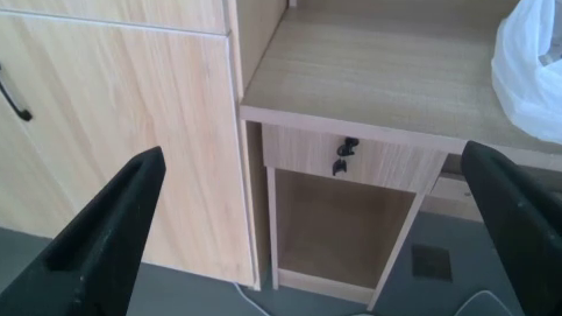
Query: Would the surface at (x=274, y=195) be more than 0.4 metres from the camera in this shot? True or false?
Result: True
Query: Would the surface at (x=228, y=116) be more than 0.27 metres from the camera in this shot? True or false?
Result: True
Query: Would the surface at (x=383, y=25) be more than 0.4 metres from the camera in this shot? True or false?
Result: True
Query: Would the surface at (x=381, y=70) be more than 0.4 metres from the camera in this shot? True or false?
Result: True
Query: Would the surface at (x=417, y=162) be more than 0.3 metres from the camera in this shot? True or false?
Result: True
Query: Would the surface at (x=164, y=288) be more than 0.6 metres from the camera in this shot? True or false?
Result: True
